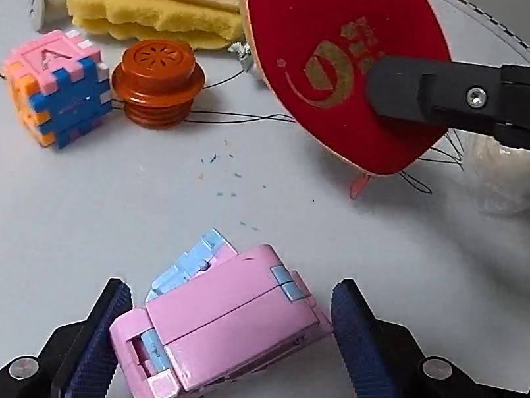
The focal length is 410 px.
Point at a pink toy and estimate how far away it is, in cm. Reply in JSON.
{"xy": [218, 331], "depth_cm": 8.4}
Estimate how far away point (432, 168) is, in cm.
20.3
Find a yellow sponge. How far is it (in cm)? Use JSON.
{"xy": [153, 4], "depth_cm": 20.2}
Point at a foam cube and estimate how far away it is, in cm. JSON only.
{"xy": [50, 93], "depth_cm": 15.5}
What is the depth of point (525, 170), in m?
0.173
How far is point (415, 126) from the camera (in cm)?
13.6
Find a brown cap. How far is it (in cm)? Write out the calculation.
Location: (159, 84)
Opposite edges: (122, 103), (196, 62)
Apparent size = sqrt((196 - 122)^2 + (103 - 62)^2) = 85 px
Physical size ≈ 3.8 cm
Distance = focal length * physical size / apparent size = 410 * 3.8 / 85 = 18.3 cm
